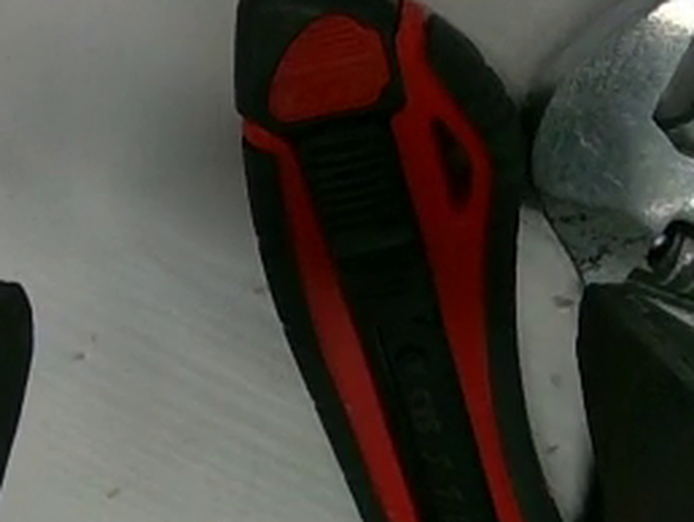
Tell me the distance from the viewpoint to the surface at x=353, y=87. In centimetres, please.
Approx. 14.0 cm.
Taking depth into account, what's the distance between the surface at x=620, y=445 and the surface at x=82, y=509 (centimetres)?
Approx. 11.6 cm.
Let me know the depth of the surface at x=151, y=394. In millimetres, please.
Approx. 189 mm.
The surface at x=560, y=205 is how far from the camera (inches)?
Approx. 6.1 in.
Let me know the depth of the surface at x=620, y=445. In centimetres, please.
Approx. 12.9 cm.
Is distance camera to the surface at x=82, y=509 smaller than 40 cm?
Yes.
